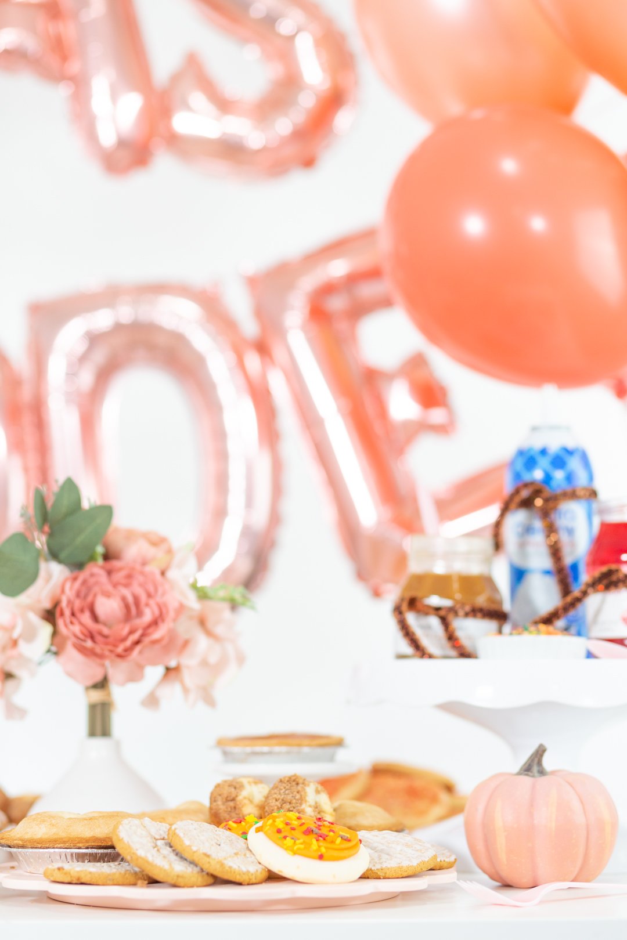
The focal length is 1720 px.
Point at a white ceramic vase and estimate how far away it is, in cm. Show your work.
Location: (100, 783)
Edges: (36, 801), (151, 787)
Size in pixels = √((151 − 36)² + (801 − 787)²) = 116 px
Physical size ≈ 9.2 cm
Distance = focal length × physical size ÷ size in pixels = 1720 × 9.2 ÷ 116 = 136.4 cm
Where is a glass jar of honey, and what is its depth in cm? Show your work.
Location: (449, 586)
Edges: (433, 655), (461, 538)
Size in pixels = √((461 − 433)² + (655 − 538)²) = 120 px
Physical size ≈ 9.8 cm
Distance = focal length × physical size ÷ size in pixels = 1720 × 9.8 ÷ 120 = 140.5 cm
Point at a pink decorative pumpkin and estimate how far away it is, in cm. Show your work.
Location: (540, 825)
Edges: (464, 825), (616, 827)
Size in pixels = √((616 − 464)² + (827 − 825)²) = 152 px
Physical size ≈ 10.5 cm
Distance = focal length × physical size ÷ size in pixels = 1720 × 10.5 ÷ 152 = 118.8 cm
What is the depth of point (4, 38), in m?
2.069
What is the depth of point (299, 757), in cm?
142.8
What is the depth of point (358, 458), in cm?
196.4
